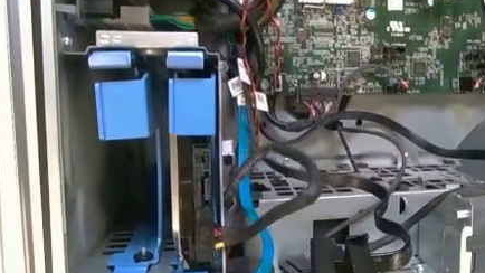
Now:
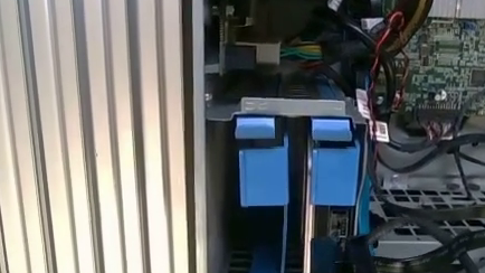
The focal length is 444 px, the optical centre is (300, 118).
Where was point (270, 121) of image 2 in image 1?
[126, 54]
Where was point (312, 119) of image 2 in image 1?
[167, 52]
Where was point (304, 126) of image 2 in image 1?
[163, 65]
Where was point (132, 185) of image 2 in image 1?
[14, 184]
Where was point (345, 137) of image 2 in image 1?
[198, 65]
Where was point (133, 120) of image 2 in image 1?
[14, 114]
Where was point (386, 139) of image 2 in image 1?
[265, 109]
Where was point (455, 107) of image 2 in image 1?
[334, 87]
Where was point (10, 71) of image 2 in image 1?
out of view
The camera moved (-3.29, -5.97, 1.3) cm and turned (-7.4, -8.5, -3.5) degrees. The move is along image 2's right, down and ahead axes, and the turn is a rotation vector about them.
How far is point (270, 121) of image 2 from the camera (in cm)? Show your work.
In image 1: (126, 54)
Lens distortion: small
Without the rotation = (126, 54) rotated by (7.4, 8.5, 3.5) degrees = (200, -10)
Shift in y = -10 - 121 = -131 px
Pixels from centre = -10 - 118 = -128 px
Depth = (focal length * move down - pixels from centre * move ahead) / shift = (444 * (-5.97) - (-128) * 1.3) / (-131) = (-2650.68 - (-166.4)) / (-131) = -2484.28 / (-131) = 19.0 cm
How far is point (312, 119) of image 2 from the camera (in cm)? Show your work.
In image 1: (167, 52)
Lens distortion: small
Without the rotation = (167, 52) rotated by (7.4, 8.5, 3.5) degrees = (239, -11)
Shift in y = -11 - 119 = -130 px
Pixels from centre = -11 - 118 = -129 px
Depth = (focal length * move down - pixels from centre * move ahead) / shift = (444 * (-5.97) - (-129) * 1.3) / (-130) = (-2650.68 - (-167.7)) / (-130) = -2482.98 / (-130) = 19.1 cm
